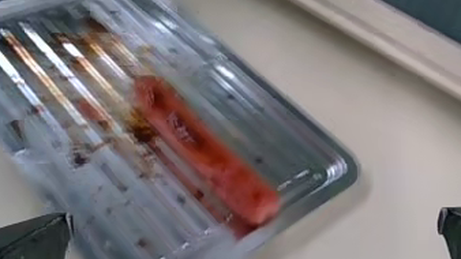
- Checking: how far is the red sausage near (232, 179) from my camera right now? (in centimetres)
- 26 cm.
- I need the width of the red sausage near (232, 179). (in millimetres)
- 18 mm.
